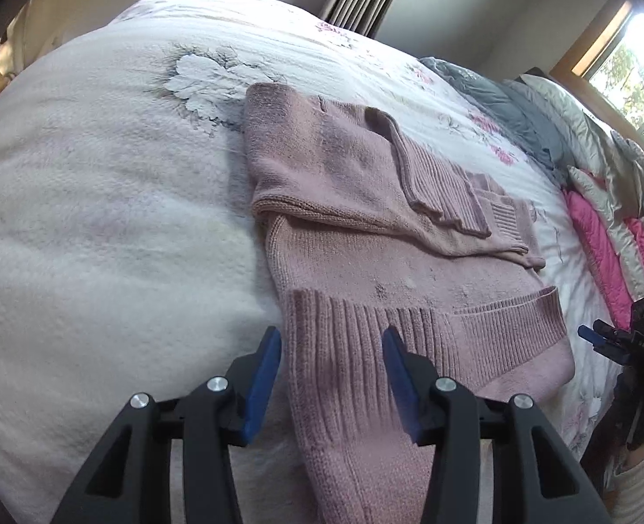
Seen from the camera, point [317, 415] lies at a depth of 11 centimeters.
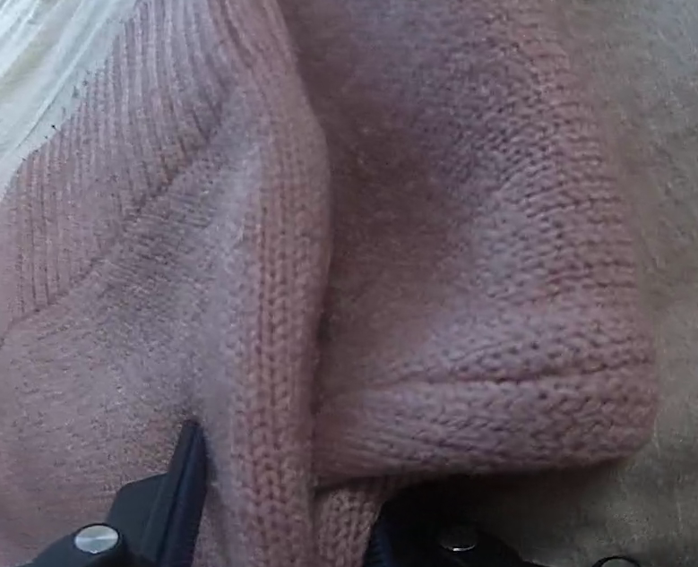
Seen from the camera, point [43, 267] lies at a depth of 18 centimeters.
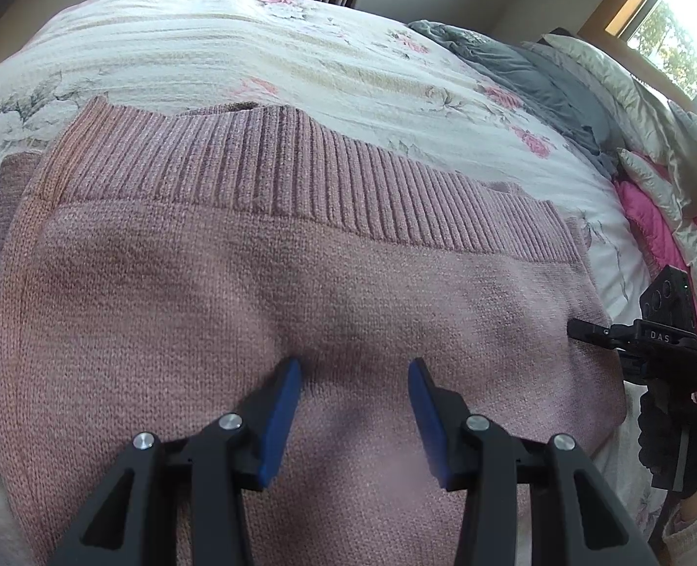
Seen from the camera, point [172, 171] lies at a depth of 11 centimeters.
